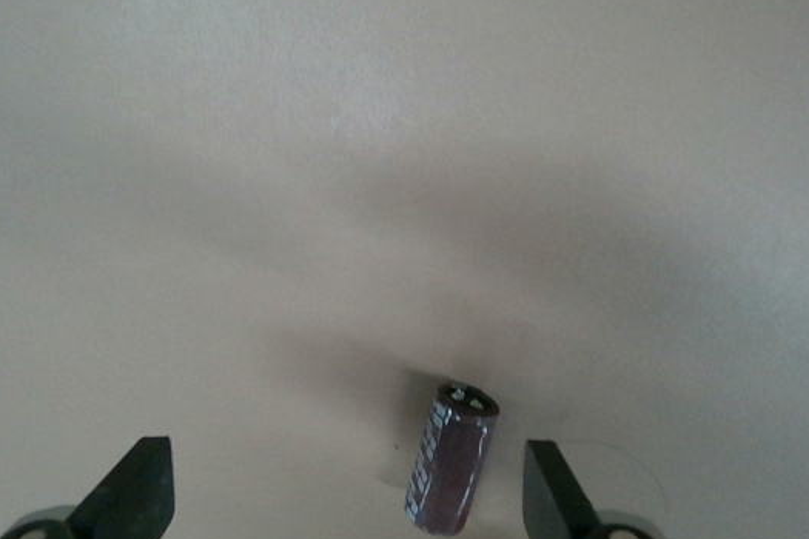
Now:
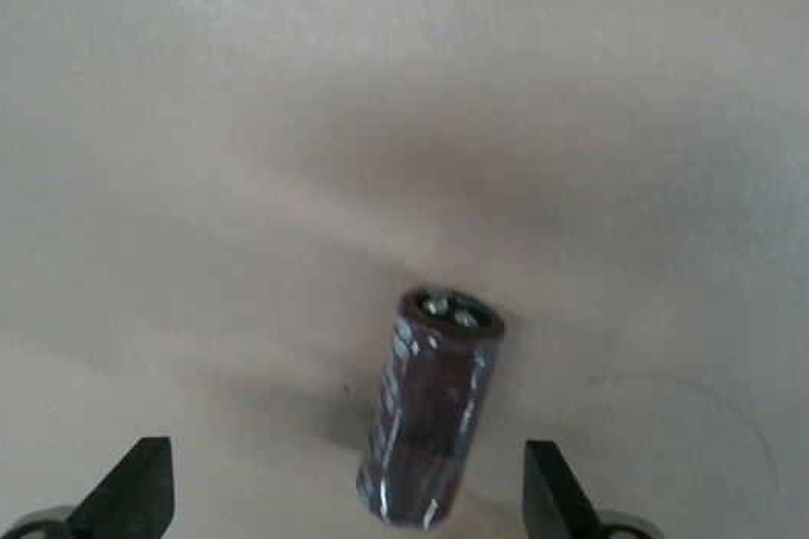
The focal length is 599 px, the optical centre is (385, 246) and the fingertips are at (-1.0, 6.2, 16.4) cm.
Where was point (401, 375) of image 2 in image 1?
[437, 438]
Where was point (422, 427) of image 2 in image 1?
[449, 470]
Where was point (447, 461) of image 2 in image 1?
[463, 493]
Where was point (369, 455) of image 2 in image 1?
[413, 488]
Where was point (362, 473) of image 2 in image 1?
[409, 500]
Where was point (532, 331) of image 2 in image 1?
[516, 410]
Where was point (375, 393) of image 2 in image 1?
[417, 449]
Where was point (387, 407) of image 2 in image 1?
[428, 457]
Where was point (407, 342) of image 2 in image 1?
[442, 418]
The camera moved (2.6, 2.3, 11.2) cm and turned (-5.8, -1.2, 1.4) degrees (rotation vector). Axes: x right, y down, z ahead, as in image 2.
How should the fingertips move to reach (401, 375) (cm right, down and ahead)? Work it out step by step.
Match in image 1: (437, 438)
Lens distortion: small
Corrected for the turn = (437, 438) rotated by (5.8, 1.2, -1.4) degrees = (452, 372)
Parallax in x = 452 - 401 = 51 px
Pixels from centre = 452 - 385 = 67 px
Depth = (focal length * move right - pixels from centre * move ahead) / parallax = (599 * 2.6 - 67 * 11.2) / 51 = (1557.4 - 750.4) / 51 = 807 / 51 = 15.8 cm
Right of the camera = (x - centre x) * depth / focal length = (401 - 385) * 15.8 / 599 = 0.4 cm
Down from the camera = (y - centre y) * depth / focal length = (375 - 246) * 15.8 / 599 = 3.4 cm
From the fingertips = (right, down, depth) - fingertips = (0.4, 3.4, 15.8) - (-1.0, 6.2, 16.4) = (1.4, -2.8, -0.6) cm
Between the fingers? no
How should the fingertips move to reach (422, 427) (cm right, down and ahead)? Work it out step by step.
Match in image 1: (449, 470)
Lens distortion: small
Corrected for the turn = (449, 470) rotated by (5.8, 1.2, -1.4) degrees = (464, 402)
Parallax in x = 464 - 422 = 42 px
Pixels from centre = 464 - 385 = 79 px
Depth = (focal length * move right - pixels from centre * move ahead) / parallax = (599 * 2.6 - 79 * 11.2) / 42 = (1557.4 - 884.8) / 42 = 672.6 / 42 = 16.0 cm
Right of the camera = (x - centre x) * depth / focal length = (422 - 385) * 16.0 / 599 = 1.0 cm
Down from the camera = (y - centre y) * depth / focal length = (427 - 246) * 16.0 / 599 = 4.8 cm
From the fingertips = (right, down, depth) - fingertips = (1.0, 4.8, 16.0) - (-1.0, 6.2, 16.4) = (2.0, -1.4, -0.4) cm
Between the fingers? maybe
